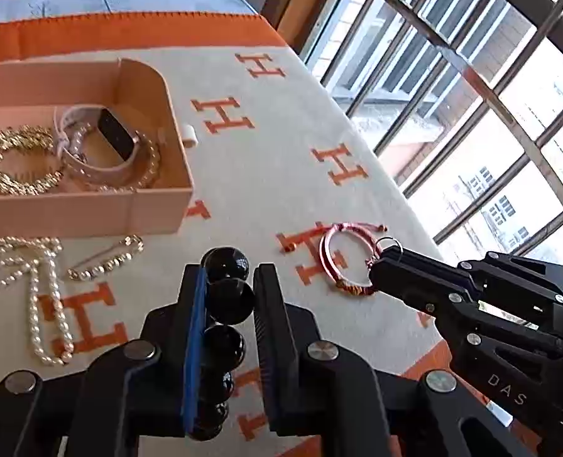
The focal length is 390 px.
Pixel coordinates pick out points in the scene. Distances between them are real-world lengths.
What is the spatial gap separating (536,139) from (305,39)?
24.73 inches

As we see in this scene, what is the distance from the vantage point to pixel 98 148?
0.262 meters

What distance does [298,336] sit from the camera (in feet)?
0.297

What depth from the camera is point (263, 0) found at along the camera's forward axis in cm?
85.8

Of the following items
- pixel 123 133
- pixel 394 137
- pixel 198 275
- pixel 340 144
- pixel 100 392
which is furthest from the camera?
pixel 394 137

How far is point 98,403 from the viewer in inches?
2.41

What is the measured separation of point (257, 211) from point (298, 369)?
0.727ft

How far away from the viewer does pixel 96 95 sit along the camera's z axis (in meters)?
0.277

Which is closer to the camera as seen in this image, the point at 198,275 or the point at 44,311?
the point at 198,275

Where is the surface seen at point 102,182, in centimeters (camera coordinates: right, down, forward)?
(-12.0, -3.0, 23.9)

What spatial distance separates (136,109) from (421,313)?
0.297 meters

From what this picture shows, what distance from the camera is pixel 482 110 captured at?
59.1cm

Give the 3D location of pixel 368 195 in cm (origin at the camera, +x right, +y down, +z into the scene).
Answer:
(8.3, -3.0, 36.2)

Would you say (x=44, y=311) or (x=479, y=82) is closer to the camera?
(x=44, y=311)

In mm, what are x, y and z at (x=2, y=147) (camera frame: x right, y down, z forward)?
(-199, -54, 221)

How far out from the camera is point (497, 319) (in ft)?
0.519

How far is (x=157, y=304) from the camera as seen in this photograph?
227 millimetres

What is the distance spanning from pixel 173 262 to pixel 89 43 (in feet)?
0.821

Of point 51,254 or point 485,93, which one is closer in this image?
point 51,254

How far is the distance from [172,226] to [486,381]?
0.205m

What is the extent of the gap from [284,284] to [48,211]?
165 millimetres

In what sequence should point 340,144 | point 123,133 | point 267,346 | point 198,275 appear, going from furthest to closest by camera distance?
point 340,144, point 123,133, point 198,275, point 267,346

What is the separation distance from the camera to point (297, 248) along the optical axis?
294mm
